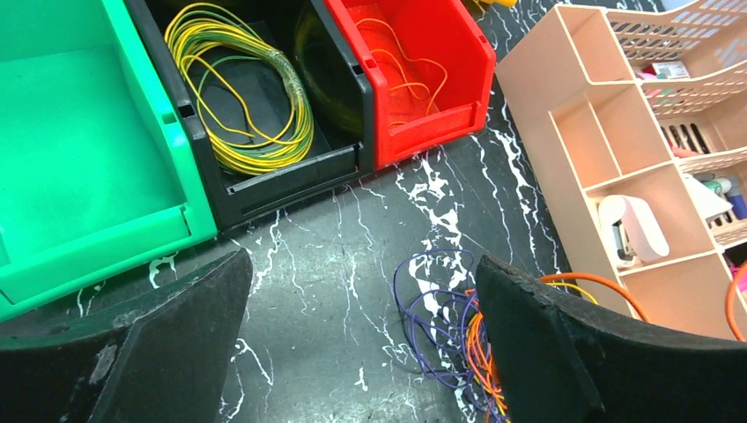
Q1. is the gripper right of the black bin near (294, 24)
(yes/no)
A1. Yes

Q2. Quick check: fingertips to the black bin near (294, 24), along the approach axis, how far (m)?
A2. Around 0.215 m to go.

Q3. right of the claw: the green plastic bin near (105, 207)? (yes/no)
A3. No

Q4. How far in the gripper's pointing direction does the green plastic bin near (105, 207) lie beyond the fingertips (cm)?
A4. Approximately 7.8 cm.

